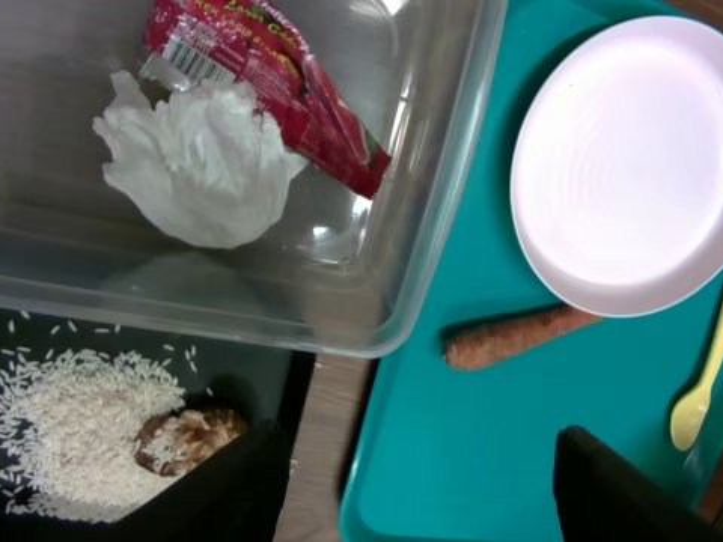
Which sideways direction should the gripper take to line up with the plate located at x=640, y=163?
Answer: right
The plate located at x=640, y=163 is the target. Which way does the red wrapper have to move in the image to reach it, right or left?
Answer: right
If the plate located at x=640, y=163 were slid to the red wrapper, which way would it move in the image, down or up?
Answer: up
